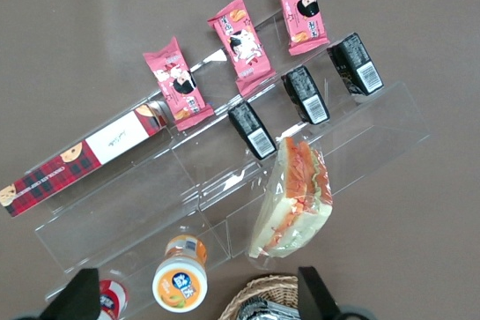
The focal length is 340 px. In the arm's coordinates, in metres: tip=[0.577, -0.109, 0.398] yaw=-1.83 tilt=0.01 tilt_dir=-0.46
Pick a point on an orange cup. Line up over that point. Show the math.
Orange cup: at (180, 276)
Going straight down, the gripper lands at: (218, 157)
Gap right in the picture ≈ -0.036 m
Gap up in the picture ≈ -0.091 m
Picture right, in the arm's axes = (cos(yaw), sin(yaw)) = (cos(-1.83), sin(-1.83)) = (-0.256, -0.967)
Picture up, in the arm's axes = (-sin(yaw), cos(yaw)) = (0.967, -0.256)
Move = gap right · picture right + gap up · picture up = -0.036 · (-0.256, -0.967) + (-0.091) · (0.967, -0.256) = (-0.079, 0.058) m
New position = tip + move = (0.577, -0.109) + (-0.079, 0.058) = (0.498, -0.051) m
Distance to move = √((-0.079)² + 0.058²) = 0.098 m
Lined up before moving (within 0.02 m)? 0.098 ≥ 0.02, so no
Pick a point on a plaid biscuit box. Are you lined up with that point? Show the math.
Plaid biscuit box: at (79, 162)
Going straight down, the gripper lands at: (218, 157)
Gap right in the picture ≈ -0.179 m
Gap up in the picture ≈ 0.011 m
Picture right, in the arm's axes = (cos(yaw), sin(yaw)) = (cos(-1.83), sin(-1.83)) = (-0.256, -0.967)
Picture up, in the arm's axes = (-sin(yaw), cos(yaw)) = (0.967, -0.256)
Move = gap right · picture right + gap up · picture up = -0.179 · (-0.256, -0.967) + 0.011 · (0.967, -0.256) = (0.056, 0.170) m
New position = tip + move = (0.577, -0.109) + (0.056, 0.170) = (0.633, 0.061) m
Distance to move = √(0.056² + 0.170²) = 0.179 m
Lined up (within 0.02 m)? 0.179 ≥ 0.02, so no
